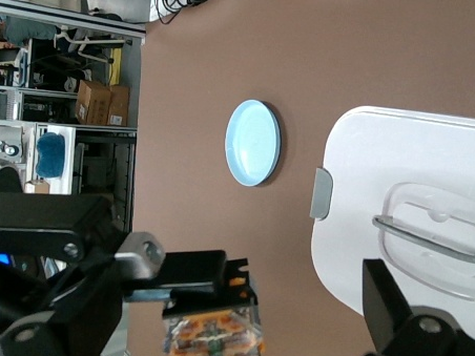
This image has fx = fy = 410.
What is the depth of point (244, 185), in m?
0.912
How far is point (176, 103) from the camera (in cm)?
120.6
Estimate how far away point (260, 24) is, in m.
0.903
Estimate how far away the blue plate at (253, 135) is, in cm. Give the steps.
Real size ≈ 18.2 cm
Opposite edges: (252, 100), (252, 185)
Size in pixels = 185 − 100 = 85 px
Depth = focal length × real size / size in pixels = 410 × 18.2 / 85 = 87.8 cm
